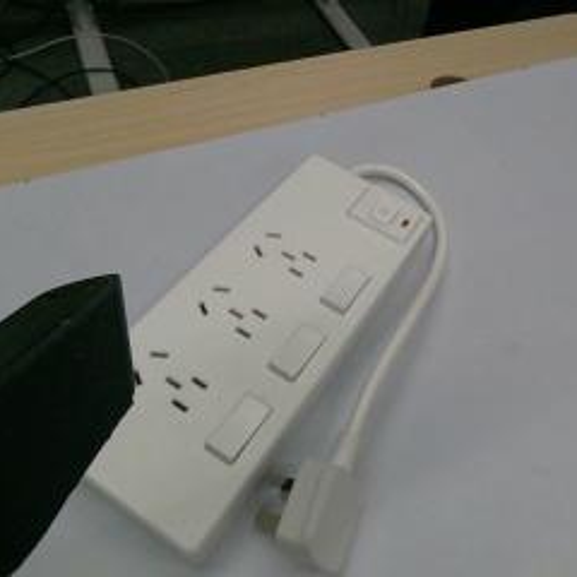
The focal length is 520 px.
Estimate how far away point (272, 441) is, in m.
0.22
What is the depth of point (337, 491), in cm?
20.4
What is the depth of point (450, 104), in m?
0.41
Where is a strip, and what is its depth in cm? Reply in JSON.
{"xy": [260, 349], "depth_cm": 24.2}
